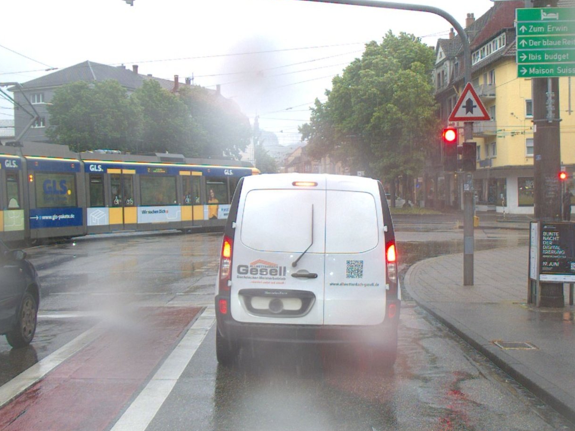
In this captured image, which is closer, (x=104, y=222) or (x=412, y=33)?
(x=412, y=33)

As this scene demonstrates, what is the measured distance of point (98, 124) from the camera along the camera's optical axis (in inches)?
3031

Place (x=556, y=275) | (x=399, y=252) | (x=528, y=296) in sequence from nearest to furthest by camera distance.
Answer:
(x=399, y=252) < (x=556, y=275) < (x=528, y=296)

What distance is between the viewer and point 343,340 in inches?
268

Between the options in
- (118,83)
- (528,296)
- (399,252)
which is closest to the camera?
(399,252)

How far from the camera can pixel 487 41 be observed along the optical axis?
11.6m

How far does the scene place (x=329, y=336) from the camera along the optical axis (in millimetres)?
6728

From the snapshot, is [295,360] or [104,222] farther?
[104,222]

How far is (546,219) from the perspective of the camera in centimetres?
1156

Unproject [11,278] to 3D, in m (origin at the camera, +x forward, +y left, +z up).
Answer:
(7.48, 2.68, -0.59)

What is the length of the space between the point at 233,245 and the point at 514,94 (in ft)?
21.3

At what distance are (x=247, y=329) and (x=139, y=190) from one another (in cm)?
2546

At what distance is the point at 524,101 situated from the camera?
1160cm

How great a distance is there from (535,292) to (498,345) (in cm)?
448

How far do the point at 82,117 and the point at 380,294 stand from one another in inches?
2868

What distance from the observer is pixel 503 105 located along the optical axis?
460 inches

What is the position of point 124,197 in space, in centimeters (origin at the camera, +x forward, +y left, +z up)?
(3125, 666, 70)

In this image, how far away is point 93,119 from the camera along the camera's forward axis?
76087 mm

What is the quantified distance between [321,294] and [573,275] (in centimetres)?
613

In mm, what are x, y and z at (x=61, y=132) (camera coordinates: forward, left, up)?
(77267, 22786, 8018)

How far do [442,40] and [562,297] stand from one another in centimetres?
424

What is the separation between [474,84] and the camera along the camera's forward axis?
14.7 m
